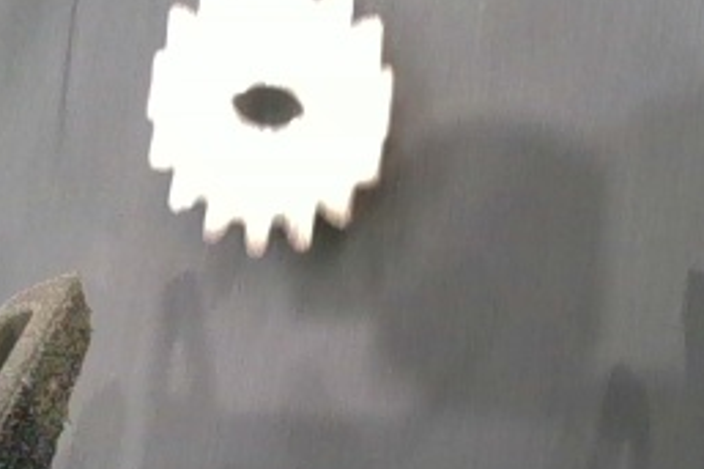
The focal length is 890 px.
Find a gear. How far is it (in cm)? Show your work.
Position in the image: (269, 75)
Edges: (149, 104), (390, 104)
Span in pixels = 390 - 149 = 241 px
True span ≈ 4.1 cm
Distance = focal length × true span / span in pixels = 890 × 4.1 / 241 = 15.1 cm
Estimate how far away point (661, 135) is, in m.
0.164
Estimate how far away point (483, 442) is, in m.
0.177
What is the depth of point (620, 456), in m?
0.174
